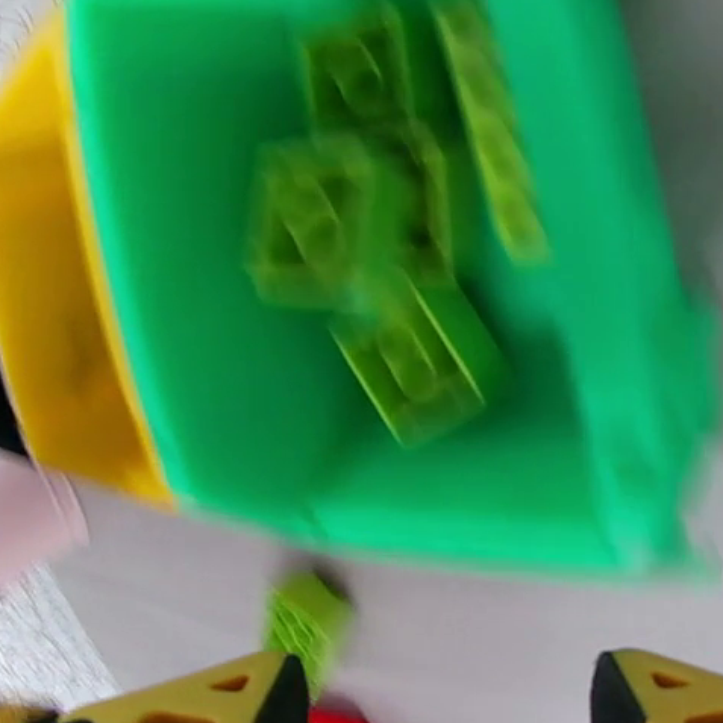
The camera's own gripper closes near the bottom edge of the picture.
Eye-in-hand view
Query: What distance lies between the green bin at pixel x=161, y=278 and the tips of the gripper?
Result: 112 mm
